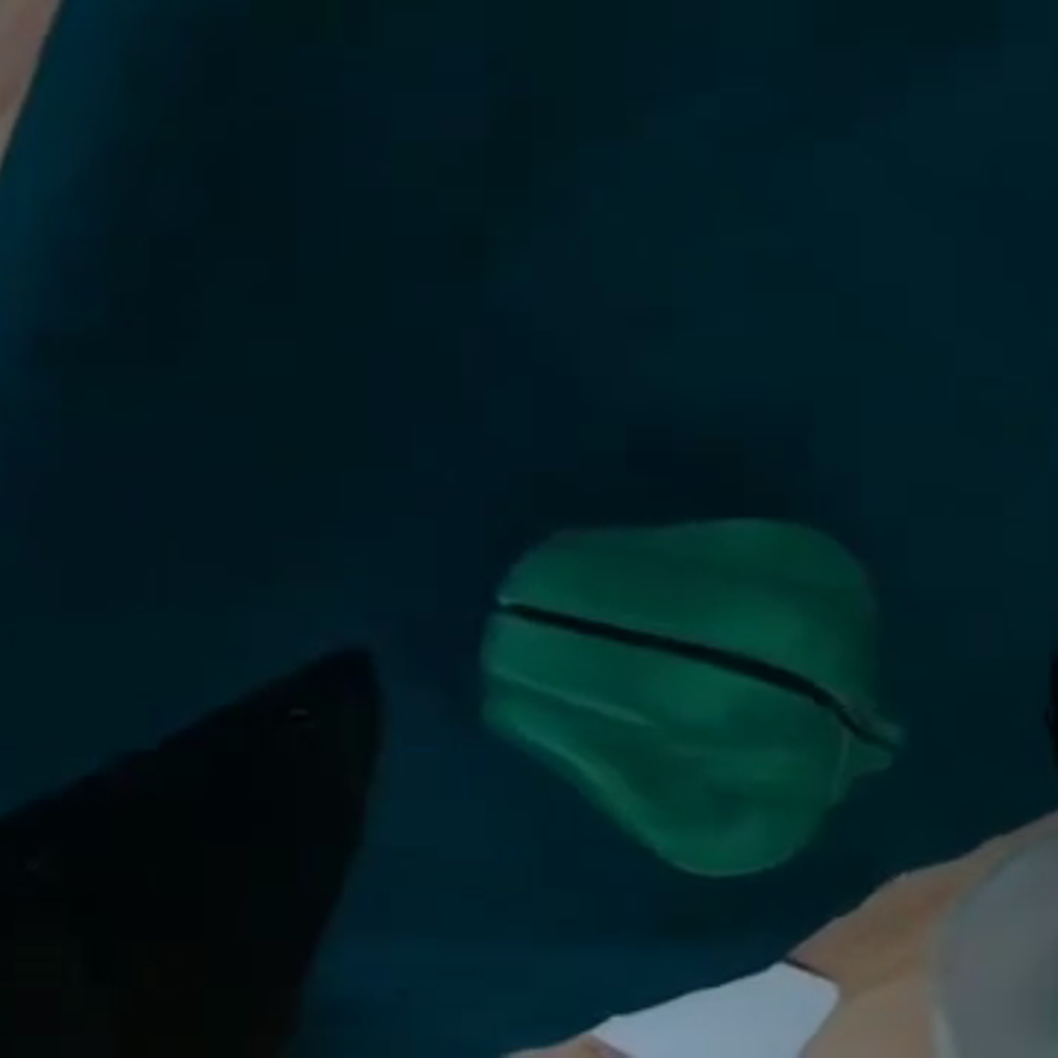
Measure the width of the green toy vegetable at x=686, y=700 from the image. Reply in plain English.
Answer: Measured across, the green toy vegetable at x=686, y=700 comes to 53 millimetres.
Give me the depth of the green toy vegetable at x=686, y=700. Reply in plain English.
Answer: The distance from the camera to the green toy vegetable at x=686, y=700 is 117 millimetres.
